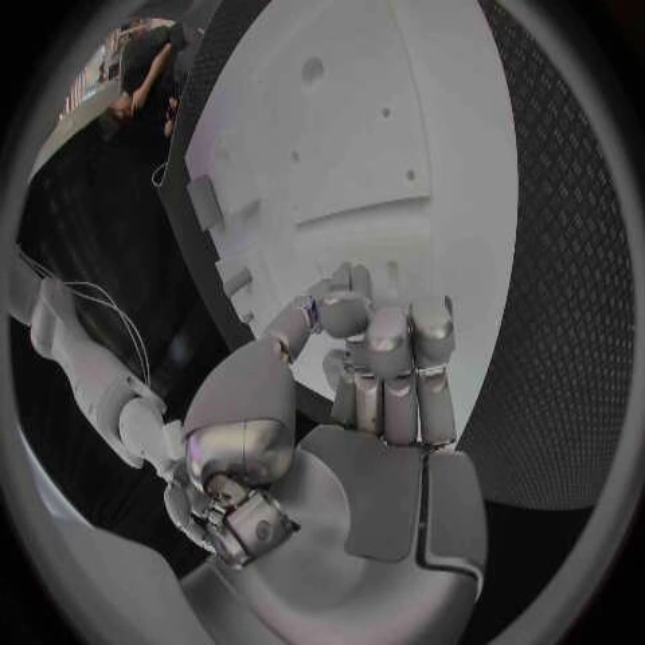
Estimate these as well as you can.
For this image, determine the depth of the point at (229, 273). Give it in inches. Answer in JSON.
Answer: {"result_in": 10.0}
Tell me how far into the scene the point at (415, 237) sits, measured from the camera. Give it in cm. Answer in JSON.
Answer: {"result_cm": 9.4}
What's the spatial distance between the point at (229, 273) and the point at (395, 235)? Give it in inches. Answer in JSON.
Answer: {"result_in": 9.7}
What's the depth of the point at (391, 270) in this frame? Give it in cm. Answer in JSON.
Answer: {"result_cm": 11.3}
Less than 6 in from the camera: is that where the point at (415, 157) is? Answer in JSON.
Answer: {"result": true}
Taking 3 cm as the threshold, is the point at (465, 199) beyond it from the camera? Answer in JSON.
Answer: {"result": true}
